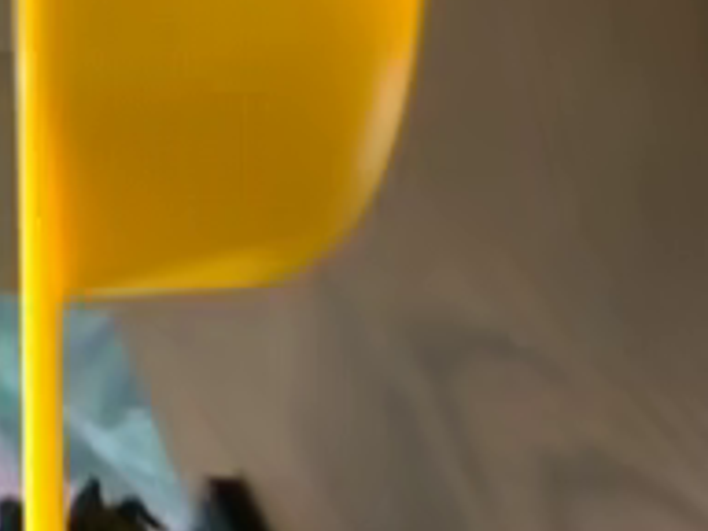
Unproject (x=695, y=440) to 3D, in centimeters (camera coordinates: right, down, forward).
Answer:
(9.8, 5.2, 40.5)

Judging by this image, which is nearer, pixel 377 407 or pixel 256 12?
pixel 256 12

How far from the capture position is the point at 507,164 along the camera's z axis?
504 mm

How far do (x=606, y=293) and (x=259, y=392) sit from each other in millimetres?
296

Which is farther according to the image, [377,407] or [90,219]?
[377,407]

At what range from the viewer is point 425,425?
1.775 feet

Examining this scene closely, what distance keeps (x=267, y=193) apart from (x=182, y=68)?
0.014 metres

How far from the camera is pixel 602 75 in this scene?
45.6 centimetres

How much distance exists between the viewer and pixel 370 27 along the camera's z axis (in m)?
0.098

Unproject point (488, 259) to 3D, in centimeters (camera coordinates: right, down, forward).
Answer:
(5.0, -0.3, 50.8)

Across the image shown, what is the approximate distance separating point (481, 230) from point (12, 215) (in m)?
0.562

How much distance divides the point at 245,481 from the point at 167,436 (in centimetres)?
13.9

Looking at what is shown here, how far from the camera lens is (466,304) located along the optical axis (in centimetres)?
52.3

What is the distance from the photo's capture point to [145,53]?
0.296 ft

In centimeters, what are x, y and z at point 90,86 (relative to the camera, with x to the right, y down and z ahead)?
(-2.0, -1.4, 8.9)

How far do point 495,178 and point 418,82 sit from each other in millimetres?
82

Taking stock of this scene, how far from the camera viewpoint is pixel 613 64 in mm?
452

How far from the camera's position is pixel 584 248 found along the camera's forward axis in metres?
0.459

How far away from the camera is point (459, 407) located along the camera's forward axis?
519mm

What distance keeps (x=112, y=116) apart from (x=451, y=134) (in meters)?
0.457
